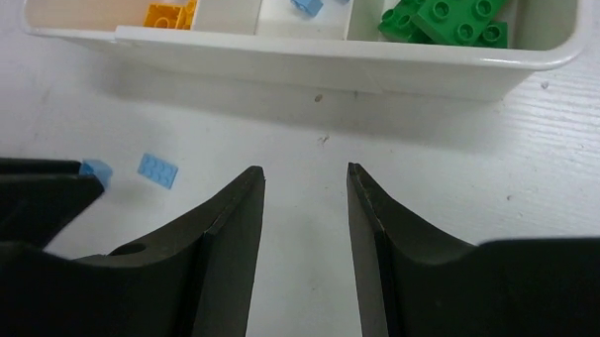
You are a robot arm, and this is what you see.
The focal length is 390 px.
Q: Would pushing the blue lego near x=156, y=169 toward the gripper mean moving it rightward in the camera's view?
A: yes
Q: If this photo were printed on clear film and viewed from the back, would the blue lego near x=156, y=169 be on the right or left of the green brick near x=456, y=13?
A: right
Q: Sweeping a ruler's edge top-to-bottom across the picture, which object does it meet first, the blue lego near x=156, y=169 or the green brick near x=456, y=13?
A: the green brick
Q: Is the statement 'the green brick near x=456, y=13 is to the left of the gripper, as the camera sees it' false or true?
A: false
